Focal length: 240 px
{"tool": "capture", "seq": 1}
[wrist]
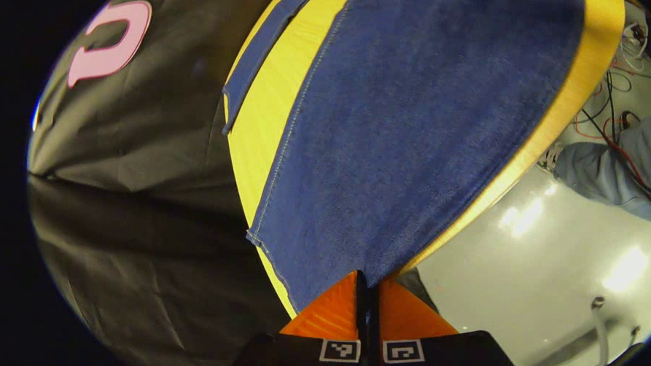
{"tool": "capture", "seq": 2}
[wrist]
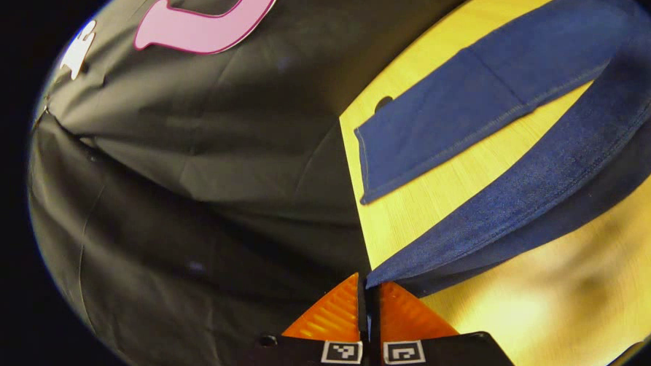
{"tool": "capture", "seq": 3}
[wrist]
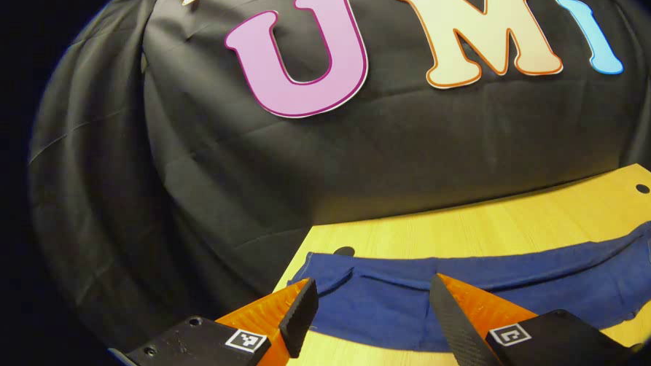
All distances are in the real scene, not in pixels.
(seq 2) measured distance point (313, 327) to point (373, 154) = 428 mm
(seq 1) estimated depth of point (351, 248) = 160 mm
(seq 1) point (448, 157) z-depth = 105 mm
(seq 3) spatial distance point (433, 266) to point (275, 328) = 405 mm
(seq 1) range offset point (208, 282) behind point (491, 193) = 499 mm
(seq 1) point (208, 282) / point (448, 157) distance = 736 mm
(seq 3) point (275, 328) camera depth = 85 mm
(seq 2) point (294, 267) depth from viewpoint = 795 mm
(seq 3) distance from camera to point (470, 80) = 340 mm
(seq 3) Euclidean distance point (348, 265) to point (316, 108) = 388 mm
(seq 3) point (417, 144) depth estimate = 443 mm
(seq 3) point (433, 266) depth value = 396 mm
